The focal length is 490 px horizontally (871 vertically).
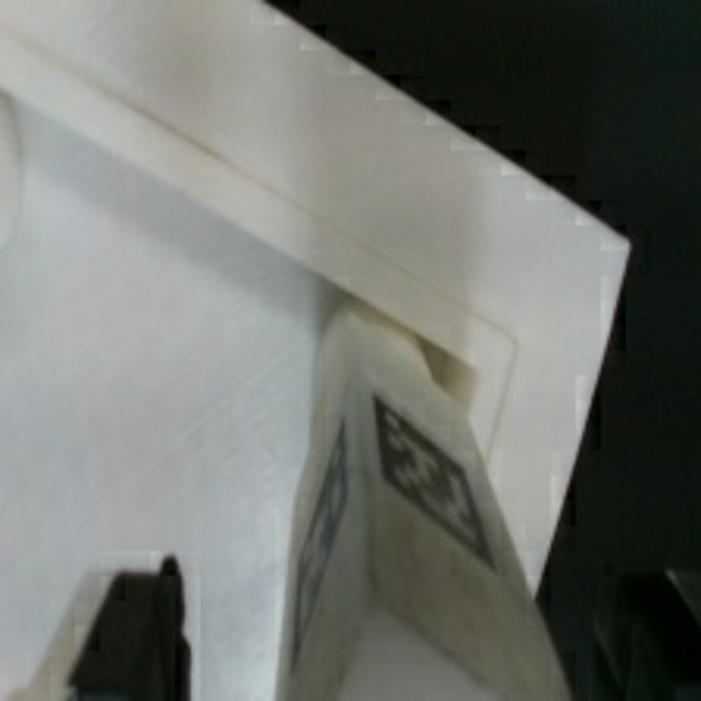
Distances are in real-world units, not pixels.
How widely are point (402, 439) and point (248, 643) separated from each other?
0.304 ft

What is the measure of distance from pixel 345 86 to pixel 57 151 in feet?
0.26

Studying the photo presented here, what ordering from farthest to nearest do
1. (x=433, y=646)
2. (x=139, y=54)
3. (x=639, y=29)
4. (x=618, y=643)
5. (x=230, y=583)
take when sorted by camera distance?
1. (x=230, y=583)
2. (x=639, y=29)
3. (x=139, y=54)
4. (x=618, y=643)
5. (x=433, y=646)

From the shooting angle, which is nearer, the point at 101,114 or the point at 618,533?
the point at 101,114

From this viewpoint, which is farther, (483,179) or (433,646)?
(483,179)

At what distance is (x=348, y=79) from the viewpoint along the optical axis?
0.343 ft

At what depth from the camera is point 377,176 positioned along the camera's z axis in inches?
4.26

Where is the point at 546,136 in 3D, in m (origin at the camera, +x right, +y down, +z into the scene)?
(0.052, -0.032, 0.135)

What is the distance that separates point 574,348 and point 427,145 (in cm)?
4.5

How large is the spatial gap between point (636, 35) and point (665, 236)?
3.3 centimetres

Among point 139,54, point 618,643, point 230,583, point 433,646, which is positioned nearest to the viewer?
point 433,646

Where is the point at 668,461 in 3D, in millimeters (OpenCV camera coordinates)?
(96, 20, 153)

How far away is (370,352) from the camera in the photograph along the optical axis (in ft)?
0.35

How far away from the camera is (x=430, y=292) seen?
11.3cm

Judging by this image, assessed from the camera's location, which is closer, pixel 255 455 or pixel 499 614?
pixel 499 614

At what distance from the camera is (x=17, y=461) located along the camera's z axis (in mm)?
143

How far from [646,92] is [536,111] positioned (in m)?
0.03

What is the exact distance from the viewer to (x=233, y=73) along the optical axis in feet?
0.34

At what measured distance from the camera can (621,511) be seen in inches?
6.12

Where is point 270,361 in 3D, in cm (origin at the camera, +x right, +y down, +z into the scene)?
(-2.4, 0.3, 14.1)

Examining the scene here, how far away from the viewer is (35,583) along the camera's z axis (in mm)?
150

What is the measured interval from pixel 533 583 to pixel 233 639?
9.1 cm

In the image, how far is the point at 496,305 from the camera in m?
0.11
